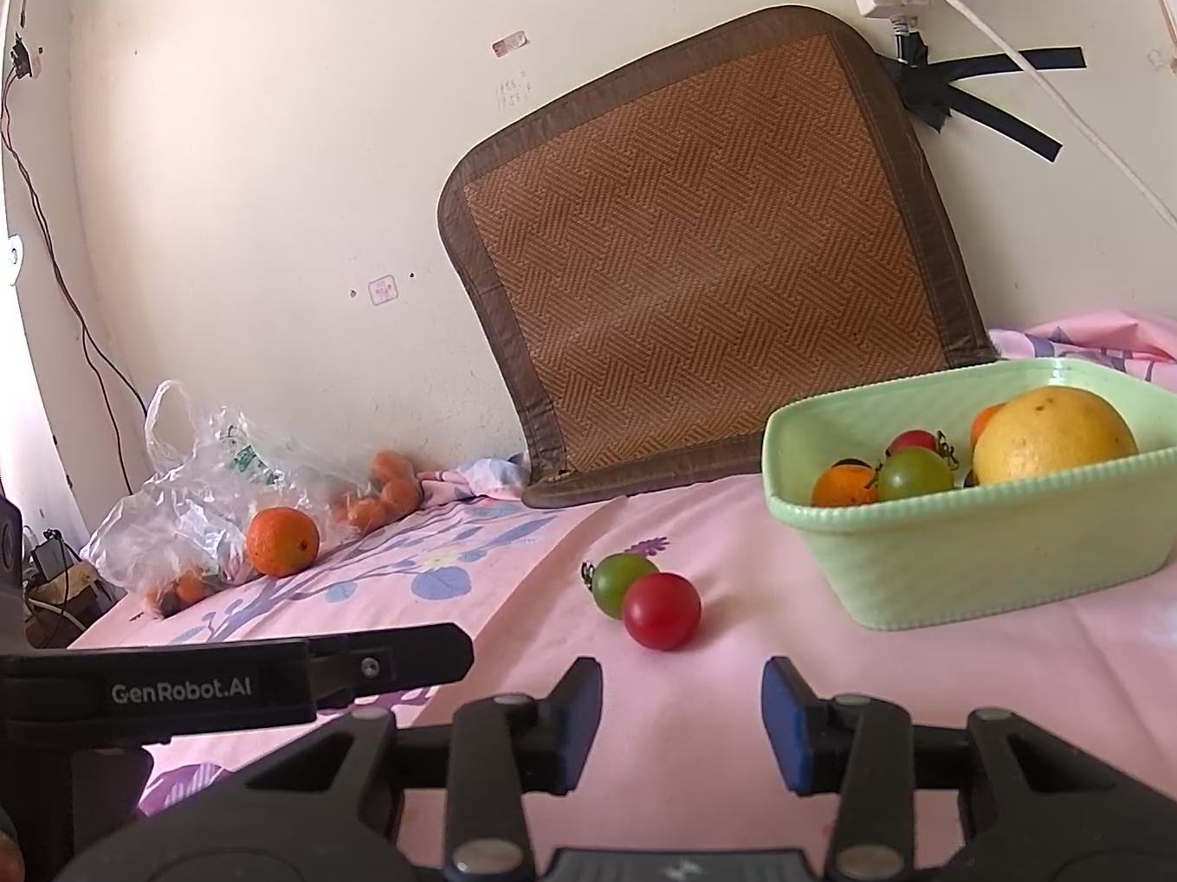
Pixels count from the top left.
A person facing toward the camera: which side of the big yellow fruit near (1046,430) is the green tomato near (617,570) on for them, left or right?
right

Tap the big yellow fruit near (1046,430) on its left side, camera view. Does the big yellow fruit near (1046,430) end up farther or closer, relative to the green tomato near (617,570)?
farther

